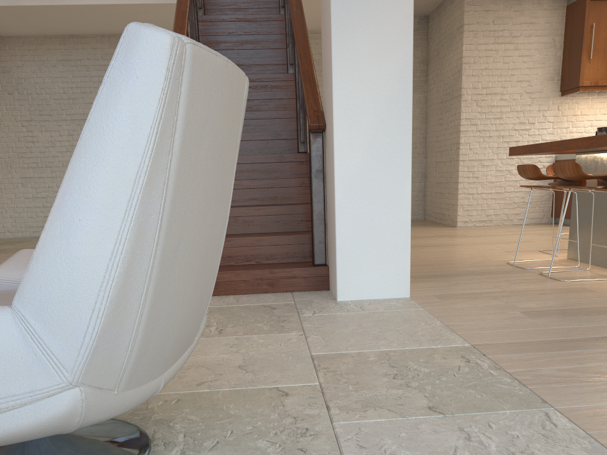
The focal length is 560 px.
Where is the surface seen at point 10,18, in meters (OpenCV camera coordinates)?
(-3.77, -2.64, 7.76)

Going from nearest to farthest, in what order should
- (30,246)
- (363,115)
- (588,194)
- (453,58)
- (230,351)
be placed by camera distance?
1. (230,351)
2. (363,115)
3. (588,194)
4. (30,246)
5. (453,58)

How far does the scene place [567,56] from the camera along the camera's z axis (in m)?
7.59

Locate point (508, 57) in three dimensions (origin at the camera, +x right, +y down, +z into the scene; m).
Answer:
(2.64, -2.14, 7.65)

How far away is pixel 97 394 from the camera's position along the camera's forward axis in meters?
1.04

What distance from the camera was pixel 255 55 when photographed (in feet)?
19.6

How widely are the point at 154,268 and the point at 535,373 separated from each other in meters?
1.51

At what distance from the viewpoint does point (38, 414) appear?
972 mm

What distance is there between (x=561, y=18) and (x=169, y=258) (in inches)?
311

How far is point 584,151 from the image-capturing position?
4383 mm

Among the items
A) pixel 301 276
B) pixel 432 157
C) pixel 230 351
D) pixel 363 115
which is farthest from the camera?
pixel 432 157

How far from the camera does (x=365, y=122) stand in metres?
3.26

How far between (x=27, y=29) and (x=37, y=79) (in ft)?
2.21

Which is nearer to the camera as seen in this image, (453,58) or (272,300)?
(272,300)

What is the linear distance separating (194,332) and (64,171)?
817 centimetres

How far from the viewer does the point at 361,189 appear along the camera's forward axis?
3290 millimetres

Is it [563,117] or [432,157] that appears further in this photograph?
[432,157]

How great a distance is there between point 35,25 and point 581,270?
7586 millimetres

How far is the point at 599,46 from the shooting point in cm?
729

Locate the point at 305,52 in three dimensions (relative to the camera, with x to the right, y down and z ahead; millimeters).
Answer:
(16, -1220, 4229)

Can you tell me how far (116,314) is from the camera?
3.37 ft

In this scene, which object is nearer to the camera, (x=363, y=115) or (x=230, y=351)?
(x=230, y=351)

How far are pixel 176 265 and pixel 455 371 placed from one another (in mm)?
1285
